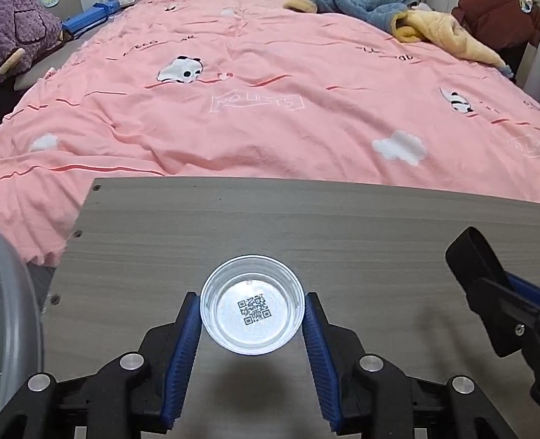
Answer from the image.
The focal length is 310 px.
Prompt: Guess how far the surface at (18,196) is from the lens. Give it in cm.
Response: about 36.8 centimetres

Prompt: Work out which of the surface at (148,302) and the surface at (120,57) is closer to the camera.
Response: the surface at (148,302)

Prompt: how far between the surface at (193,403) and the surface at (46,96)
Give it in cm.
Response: about 67.2 centimetres

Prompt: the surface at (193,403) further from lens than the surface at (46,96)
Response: no

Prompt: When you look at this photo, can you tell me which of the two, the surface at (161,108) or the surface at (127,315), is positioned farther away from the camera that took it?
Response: the surface at (161,108)

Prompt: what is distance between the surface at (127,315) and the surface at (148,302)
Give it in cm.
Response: about 1.6 centimetres

